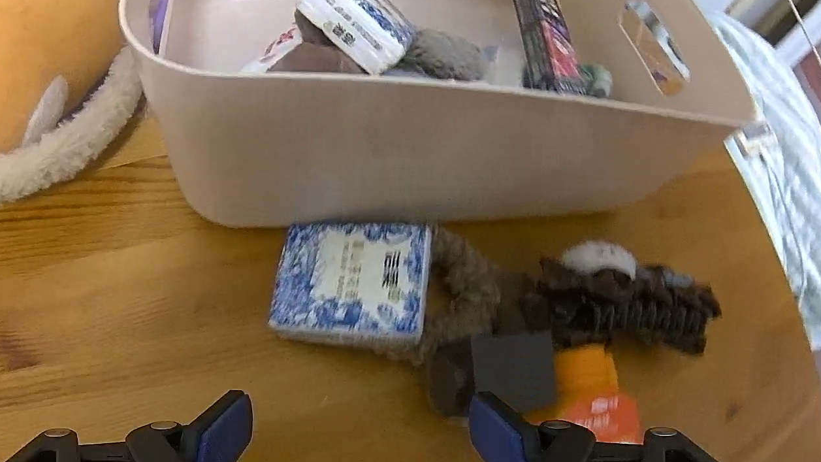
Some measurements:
[request] Estimate how far the orange plush toy seen at (12, 46) lies from the blue-and-white patterned box seen at (350, 282) in the physical scene. No need to be exact. Reply in plain English.
[reply] A string stretched from the blue-and-white patterned box seen at (350, 282) to the orange plush toy seen at (12, 46) would measure 185mm.
[request] Before the grasp: does the blue-and-white patterned box seen at (350, 282) fit within a 100mm grip aperture?
[reply] yep
